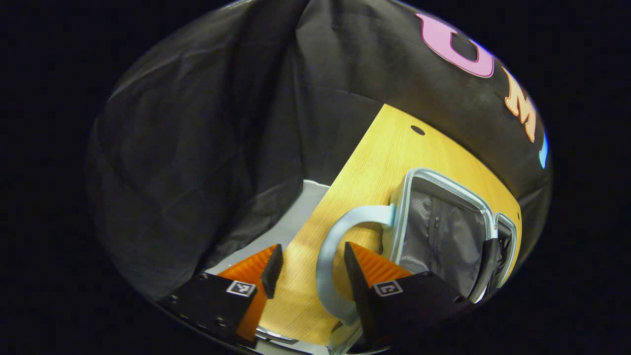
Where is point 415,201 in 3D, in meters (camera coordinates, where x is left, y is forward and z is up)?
(-0.154, 0.204, -0.036)

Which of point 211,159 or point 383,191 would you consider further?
point 211,159

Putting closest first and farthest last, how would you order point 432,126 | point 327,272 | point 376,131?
point 327,272 < point 376,131 < point 432,126

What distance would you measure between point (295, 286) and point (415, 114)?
679 mm

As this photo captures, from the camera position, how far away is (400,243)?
12.6 cm

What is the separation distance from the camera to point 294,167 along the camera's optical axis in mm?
841

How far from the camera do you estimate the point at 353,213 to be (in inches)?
6.32

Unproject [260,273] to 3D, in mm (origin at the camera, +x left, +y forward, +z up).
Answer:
(36, 83, -70)

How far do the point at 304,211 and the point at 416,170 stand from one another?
0.830m

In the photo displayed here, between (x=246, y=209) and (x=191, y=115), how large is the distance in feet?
1.958

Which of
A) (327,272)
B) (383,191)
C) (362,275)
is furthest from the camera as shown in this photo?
(383,191)

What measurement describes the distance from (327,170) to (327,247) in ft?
2.618

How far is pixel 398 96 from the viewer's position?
450mm

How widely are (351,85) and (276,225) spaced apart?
893 mm

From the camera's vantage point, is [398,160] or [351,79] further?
[351,79]

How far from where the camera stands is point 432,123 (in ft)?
1.490

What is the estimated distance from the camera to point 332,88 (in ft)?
1.682

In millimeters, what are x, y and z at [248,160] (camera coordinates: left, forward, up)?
(261, 573, 89)

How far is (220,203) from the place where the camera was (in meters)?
0.519

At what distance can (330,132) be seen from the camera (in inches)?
27.52

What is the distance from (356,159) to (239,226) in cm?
70.2

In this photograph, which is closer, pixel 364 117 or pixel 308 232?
pixel 308 232

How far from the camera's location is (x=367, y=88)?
47.7cm
